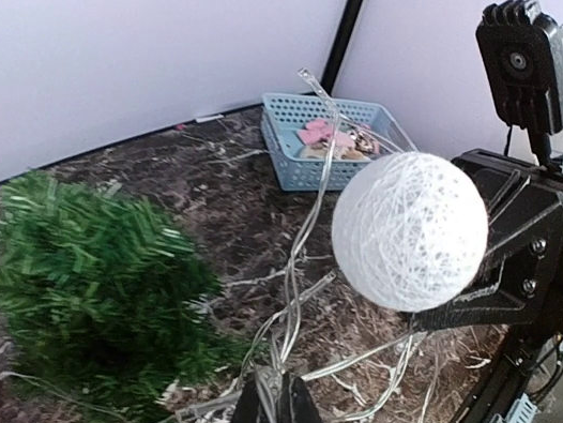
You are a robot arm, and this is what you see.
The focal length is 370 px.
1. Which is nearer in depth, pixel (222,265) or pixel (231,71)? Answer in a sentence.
Pixel (222,265) is in front.
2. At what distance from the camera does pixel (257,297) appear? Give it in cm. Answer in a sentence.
It's about 49.7 cm away.
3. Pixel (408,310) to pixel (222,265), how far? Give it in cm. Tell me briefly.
About 43.4 cm, straight-line.
